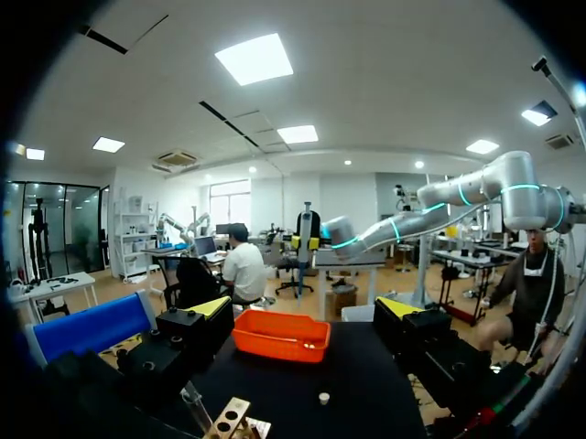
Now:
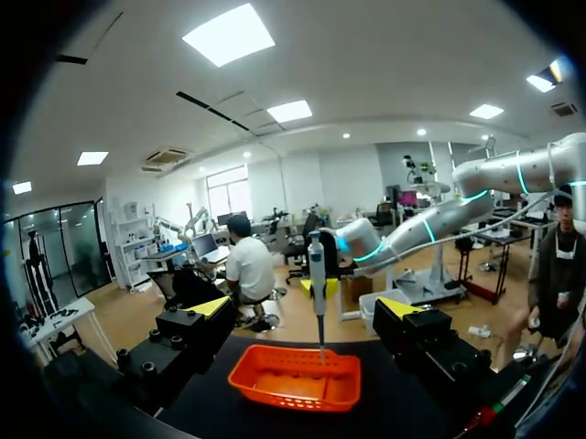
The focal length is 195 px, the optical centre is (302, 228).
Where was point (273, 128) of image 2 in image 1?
[280, 148]
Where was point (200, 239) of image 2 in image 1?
[202, 240]
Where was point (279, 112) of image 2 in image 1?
[288, 134]
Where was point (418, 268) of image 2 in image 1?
[402, 290]
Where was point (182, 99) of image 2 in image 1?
[203, 108]
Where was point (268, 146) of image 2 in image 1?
[274, 164]
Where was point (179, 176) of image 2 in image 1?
[185, 180]
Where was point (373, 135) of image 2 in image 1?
[372, 164]
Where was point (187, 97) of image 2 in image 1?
[208, 107]
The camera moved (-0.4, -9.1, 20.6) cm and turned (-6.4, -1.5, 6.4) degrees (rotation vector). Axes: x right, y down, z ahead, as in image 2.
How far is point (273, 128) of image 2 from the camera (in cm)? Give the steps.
Match in image 1: (280, 148)
Lens distortion: too large to triangulate
Estimated depth ≈ 324.7 cm
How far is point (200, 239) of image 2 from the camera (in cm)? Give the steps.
Match in image 1: (202, 240)
Lens distortion: too large to triangulate
Estimated depth ≈ 199.0 cm
